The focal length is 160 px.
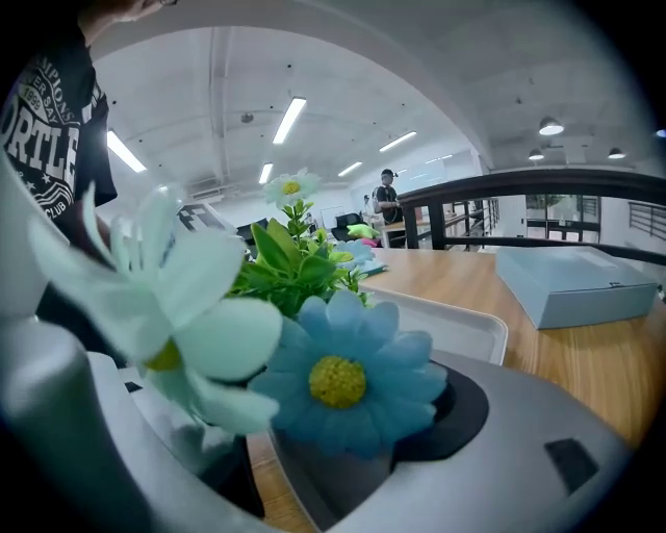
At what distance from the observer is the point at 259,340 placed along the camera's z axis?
0.088 meters

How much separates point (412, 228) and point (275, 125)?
427.9 centimetres

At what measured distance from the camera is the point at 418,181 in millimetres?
4313

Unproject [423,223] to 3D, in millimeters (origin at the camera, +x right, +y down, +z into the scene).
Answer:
(1136, -549, 1714)

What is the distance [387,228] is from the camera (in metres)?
2.098

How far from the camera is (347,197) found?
6565mm

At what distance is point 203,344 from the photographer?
8.5cm

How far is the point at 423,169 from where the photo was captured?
408.5 cm

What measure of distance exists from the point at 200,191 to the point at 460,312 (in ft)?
20.064

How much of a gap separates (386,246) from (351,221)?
26.08 inches

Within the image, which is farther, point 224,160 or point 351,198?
point 351,198

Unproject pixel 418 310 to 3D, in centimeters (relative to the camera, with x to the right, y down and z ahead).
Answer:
(14.7, 7.0, 23.5)

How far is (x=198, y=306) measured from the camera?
3.10 inches

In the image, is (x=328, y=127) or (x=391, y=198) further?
(x=328, y=127)

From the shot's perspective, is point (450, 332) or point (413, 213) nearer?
point (450, 332)

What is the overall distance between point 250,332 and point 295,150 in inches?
232.48

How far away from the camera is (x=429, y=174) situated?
3994mm

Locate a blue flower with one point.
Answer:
(338, 380)
